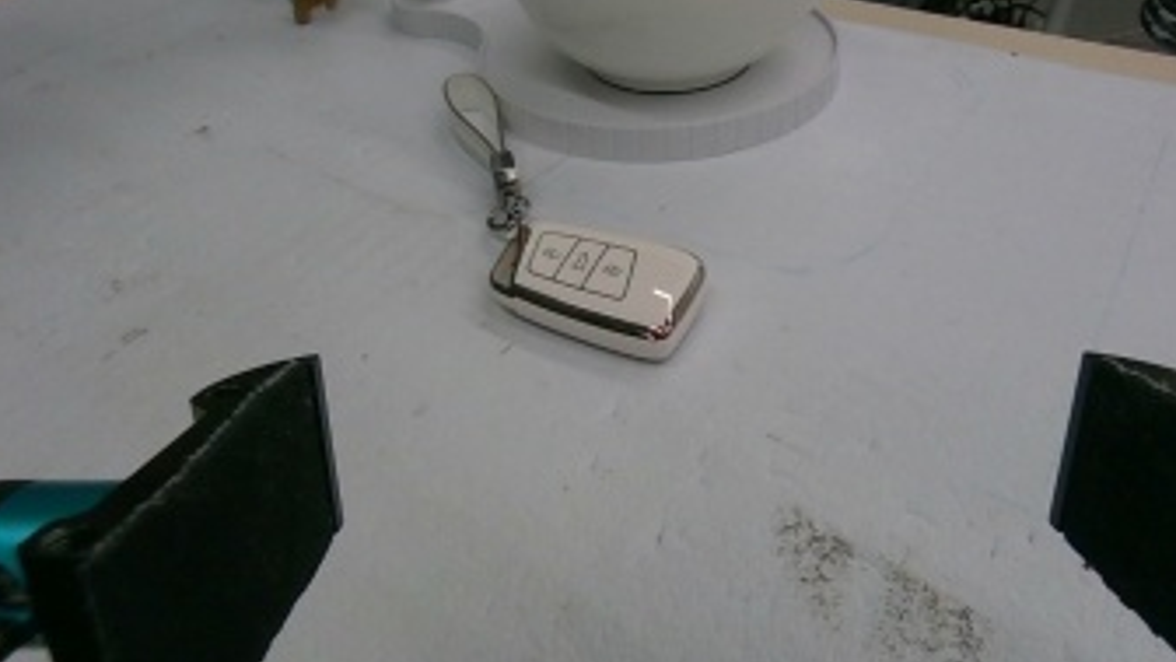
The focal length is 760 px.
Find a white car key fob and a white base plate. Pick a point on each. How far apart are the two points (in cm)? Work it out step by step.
White car key fob: at (600, 285), depth ≈ 22.6 cm
White base plate: at (582, 117), depth ≈ 30.8 cm
Difference in the image plane ≈ 7.6 cm
Depth difference = 30.8 − 22.6 = 8.2 cm
Distance = √(difference in the image plane² + depth difference²) = √(7.6² + 8.2²) = 11.2 cm
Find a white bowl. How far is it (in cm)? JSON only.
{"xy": [666, 8], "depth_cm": 26.7}
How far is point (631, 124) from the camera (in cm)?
30.0
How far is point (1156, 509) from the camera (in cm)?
7.7
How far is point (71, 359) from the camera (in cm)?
24.1
